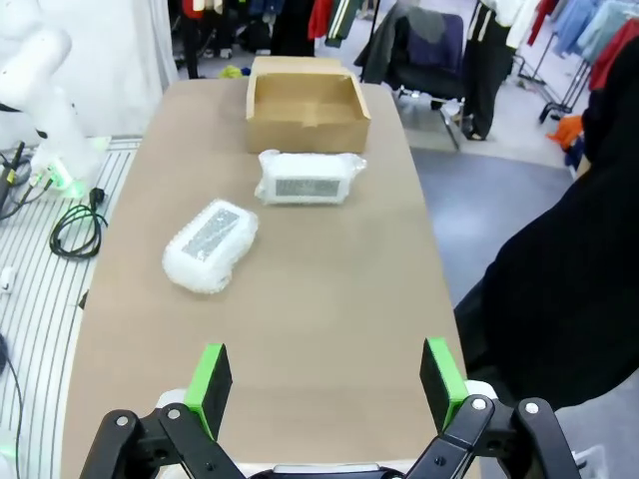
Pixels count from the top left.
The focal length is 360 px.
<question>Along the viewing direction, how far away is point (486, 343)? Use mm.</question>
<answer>Point (486, 343) has a depth from the camera of 683 mm.</answer>
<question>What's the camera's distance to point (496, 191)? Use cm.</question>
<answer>Looking through the camera, point (496, 191) is about 207.4 cm away.</answer>
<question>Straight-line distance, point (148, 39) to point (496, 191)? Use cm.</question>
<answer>The straight-line distance between point (148, 39) and point (496, 191) is 220.9 cm.</answer>
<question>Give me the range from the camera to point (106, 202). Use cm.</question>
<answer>The camera sees point (106, 202) at a depth of 78.0 cm.</answer>
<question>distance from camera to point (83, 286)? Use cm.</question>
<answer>Point (83, 286) has a depth from the camera of 65.1 cm.</answer>
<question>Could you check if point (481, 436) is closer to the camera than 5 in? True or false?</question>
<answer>True</answer>
